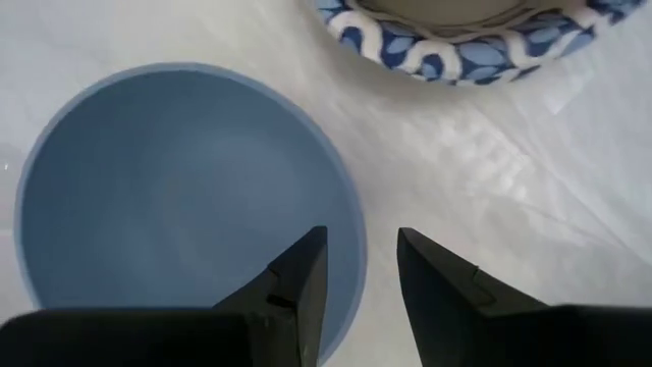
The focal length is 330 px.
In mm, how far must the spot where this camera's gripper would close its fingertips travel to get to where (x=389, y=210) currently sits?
82

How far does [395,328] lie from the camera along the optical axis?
194mm

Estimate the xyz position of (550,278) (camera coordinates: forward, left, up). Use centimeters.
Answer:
(18.1, -12.2, -5.0)

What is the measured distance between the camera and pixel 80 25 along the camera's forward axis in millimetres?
194

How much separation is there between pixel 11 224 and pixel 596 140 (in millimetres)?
354

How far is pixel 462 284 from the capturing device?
0.07m

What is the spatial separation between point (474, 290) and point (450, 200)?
4.92 inches

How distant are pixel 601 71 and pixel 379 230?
0.14m

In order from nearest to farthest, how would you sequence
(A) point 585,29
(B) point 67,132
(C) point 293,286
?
(C) point 293,286 < (A) point 585,29 < (B) point 67,132

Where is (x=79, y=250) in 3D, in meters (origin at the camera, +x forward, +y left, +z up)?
(0.163, 0.124, -0.031)

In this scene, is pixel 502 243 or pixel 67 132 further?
pixel 502 243

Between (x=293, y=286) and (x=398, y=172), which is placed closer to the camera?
(x=293, y=286)

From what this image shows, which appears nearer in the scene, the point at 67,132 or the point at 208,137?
the point at 67,132

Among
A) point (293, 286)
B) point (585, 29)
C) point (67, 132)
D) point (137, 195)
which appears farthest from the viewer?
point (137, 195)

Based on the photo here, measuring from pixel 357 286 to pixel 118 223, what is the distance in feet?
0.44

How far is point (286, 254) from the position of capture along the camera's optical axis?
0.08 meters

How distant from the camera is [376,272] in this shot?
19.2cm

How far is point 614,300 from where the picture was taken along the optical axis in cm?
17.8

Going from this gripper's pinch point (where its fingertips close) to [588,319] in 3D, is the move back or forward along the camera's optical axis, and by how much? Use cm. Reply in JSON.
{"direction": "back", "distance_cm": 7.3}

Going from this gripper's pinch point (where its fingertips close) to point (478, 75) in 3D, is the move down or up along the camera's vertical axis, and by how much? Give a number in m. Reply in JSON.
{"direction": "up", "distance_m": 0.060}

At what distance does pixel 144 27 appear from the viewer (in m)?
0.19

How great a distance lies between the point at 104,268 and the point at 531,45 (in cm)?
21.5

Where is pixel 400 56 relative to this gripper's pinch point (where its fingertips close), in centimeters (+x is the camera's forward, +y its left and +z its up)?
(1.8, -1.7, 6.9)

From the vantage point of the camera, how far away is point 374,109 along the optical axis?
182 mm

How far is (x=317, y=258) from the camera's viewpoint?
8.2 centimetres

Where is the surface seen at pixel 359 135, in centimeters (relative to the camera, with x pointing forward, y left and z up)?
(18.4, -1.6, 2.9)

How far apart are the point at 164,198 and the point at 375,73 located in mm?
136
